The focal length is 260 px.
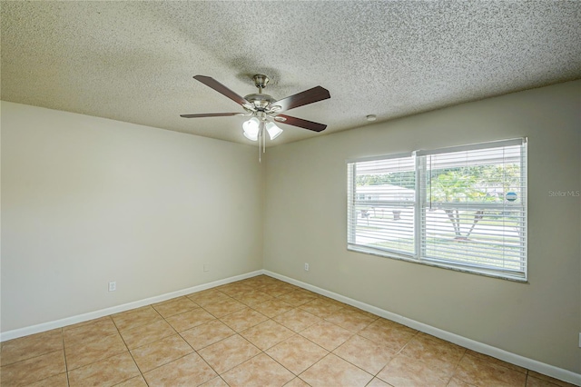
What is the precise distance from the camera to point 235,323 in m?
3.15

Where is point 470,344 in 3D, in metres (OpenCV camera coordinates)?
(1.81, 1.52, 2.63)

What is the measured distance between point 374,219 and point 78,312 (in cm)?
388

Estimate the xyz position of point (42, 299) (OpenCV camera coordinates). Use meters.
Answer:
(-2.79, 1.19, 2.94)

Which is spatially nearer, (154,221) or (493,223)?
(493,223)

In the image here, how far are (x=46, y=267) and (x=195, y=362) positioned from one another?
2.10 m

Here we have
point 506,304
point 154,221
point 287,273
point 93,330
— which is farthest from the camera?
point 287,273

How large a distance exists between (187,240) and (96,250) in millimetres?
1166

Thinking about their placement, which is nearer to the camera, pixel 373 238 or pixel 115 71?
pixel 115 71

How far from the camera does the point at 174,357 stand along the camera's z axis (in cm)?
248

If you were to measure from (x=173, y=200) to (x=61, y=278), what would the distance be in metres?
1.57

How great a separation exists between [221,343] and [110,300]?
1753 millimetres

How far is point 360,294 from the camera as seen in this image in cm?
360

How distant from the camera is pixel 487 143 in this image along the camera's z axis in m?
2.60

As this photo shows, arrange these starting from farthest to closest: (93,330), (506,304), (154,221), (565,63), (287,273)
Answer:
(287,273), (154,221), (93,330), (506,304), (565,63)

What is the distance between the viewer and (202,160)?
4320 millimetres

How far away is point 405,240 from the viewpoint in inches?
127

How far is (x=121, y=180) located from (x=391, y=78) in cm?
347

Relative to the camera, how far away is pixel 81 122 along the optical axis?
3.19 m

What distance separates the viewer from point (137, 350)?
2.59 m

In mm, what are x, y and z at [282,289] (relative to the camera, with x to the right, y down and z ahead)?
(-127, 1577, 4305)

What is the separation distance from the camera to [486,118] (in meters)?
2.60

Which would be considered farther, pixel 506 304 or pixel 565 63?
pixel 506 304
